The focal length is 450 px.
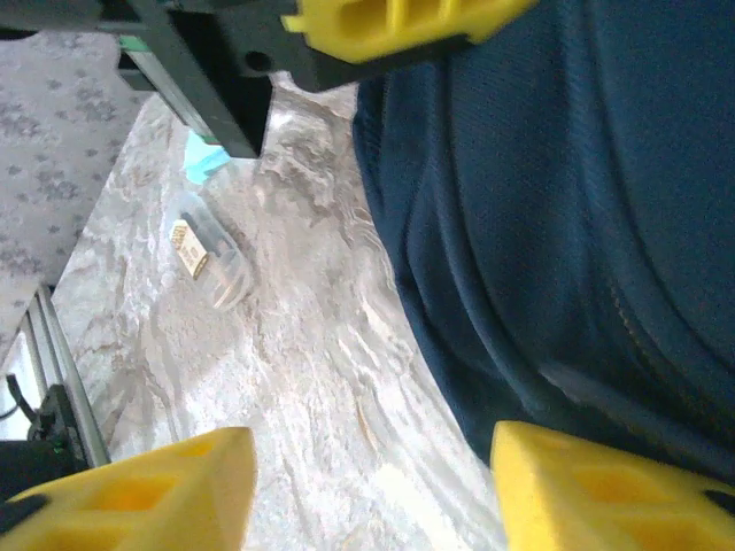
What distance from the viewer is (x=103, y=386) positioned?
412 millimetres

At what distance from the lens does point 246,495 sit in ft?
0.299

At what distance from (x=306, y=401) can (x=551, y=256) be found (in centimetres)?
19.2

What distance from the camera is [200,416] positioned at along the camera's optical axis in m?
0.307

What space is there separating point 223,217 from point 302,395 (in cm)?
17.4

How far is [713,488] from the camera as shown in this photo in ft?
0.209

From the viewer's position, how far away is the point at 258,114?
0.372 feet

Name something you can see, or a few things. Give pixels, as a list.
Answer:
- small clear tube (208,258)

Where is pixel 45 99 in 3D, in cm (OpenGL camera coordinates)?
(-38.1, 20.8, -52.2)

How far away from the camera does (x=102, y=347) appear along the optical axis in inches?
17.07

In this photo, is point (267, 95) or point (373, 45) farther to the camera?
point (267, 95)

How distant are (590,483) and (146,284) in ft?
1.368

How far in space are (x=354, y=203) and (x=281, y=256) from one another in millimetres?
64

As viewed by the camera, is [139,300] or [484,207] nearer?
[484,207]

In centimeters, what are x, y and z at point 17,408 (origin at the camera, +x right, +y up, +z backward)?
(-40.9, -15.4, -51.6)

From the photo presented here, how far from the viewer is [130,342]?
40.0 centimetres

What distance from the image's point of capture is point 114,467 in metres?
0.073

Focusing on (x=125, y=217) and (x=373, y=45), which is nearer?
(x=373, y=45)
